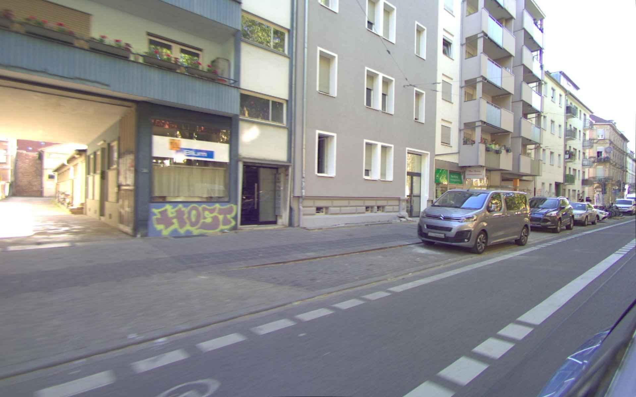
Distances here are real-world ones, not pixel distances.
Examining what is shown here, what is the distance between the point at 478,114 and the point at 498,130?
540cm

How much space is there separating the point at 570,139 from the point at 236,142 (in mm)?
45986

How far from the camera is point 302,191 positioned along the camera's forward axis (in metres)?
13.0

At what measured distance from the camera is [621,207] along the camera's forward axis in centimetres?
3109

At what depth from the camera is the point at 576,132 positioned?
4009 centimetres

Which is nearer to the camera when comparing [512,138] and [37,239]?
[37,239]

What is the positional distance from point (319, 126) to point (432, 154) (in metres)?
9.00

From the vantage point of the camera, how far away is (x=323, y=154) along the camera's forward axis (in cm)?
1482

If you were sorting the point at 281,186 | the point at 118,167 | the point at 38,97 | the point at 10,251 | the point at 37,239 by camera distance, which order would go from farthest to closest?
the point at 281,186 > the point at 118,167 > the point at 38,97 > the point at 37,239 > the point at 10,251

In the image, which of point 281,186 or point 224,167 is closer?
point 224,167

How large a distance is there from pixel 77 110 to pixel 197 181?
4.37 meters

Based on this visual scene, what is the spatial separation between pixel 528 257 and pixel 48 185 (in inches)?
2164

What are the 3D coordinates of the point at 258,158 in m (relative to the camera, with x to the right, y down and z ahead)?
(-1.97, -1.22, 11.65)

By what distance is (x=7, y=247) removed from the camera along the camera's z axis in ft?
23.9

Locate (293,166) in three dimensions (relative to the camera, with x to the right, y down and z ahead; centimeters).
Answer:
(-79, -105, 1284)

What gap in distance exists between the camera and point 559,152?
123 ft

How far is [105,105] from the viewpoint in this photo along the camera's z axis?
32.8ft

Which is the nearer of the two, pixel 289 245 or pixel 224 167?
pixel 289 245

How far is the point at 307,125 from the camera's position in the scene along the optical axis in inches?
519

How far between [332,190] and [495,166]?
16.6m

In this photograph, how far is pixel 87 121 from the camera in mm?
12400

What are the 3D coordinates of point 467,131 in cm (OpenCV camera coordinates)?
(1082, -426, 2307)

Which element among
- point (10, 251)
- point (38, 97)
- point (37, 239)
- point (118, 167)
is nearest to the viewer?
point (10, 251)
